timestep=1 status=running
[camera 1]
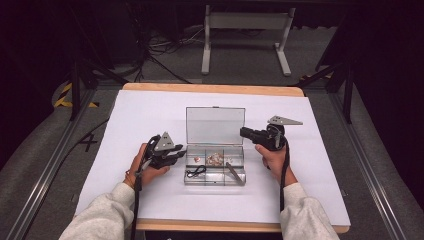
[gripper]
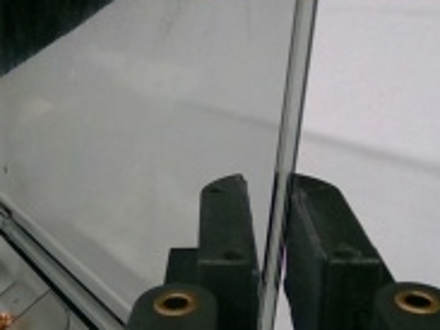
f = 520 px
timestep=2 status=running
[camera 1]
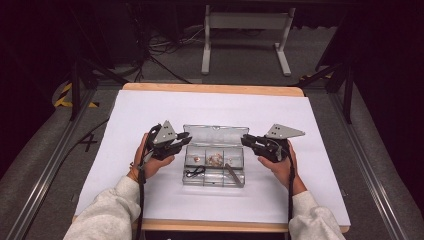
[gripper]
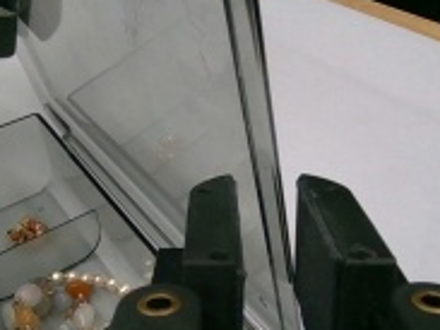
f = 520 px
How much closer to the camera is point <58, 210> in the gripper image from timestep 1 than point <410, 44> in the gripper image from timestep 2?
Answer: 19.0 cm
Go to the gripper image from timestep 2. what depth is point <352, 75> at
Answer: 35.5 cm
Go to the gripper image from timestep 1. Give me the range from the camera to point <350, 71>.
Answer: 30.1 cm
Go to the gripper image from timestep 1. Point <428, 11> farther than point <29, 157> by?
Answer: 10.8 cm
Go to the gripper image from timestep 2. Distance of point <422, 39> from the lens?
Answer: 39.4 cm
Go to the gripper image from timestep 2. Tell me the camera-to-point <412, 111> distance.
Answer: 31.5 cm
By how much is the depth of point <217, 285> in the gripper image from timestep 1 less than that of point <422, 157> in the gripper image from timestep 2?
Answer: 20.6 cm
